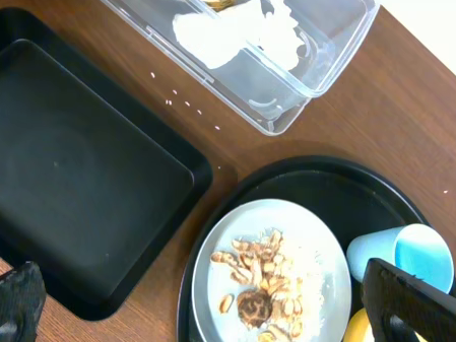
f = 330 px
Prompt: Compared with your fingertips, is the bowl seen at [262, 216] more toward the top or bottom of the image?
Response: top

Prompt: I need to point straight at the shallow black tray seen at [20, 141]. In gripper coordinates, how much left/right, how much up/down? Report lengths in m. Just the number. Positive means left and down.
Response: (0.185, 0.054)

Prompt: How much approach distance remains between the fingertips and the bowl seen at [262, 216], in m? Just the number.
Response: 0.236

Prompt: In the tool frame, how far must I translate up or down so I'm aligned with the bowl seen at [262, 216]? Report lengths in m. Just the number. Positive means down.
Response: 0.147

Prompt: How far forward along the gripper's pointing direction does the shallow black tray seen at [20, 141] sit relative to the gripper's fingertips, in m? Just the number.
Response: 0.234

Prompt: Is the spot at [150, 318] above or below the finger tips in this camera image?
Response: below

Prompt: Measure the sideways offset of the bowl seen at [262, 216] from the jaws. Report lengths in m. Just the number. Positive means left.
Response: -0.064

